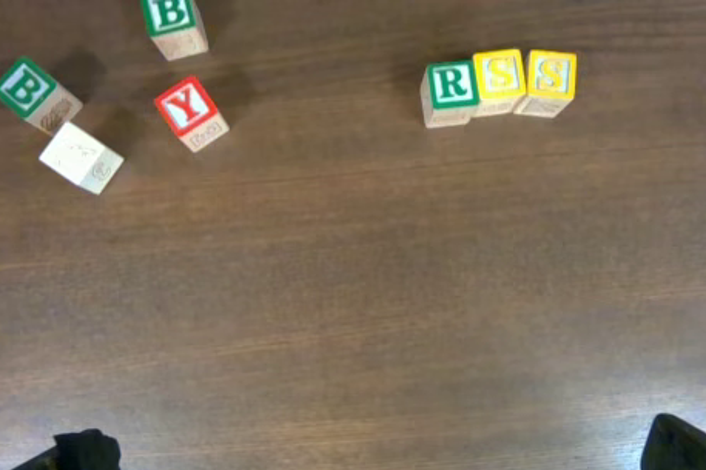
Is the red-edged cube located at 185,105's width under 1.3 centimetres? No.
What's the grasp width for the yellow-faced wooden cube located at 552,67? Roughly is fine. 3 centimetres.
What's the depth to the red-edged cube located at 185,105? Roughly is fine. 31 centimetres.
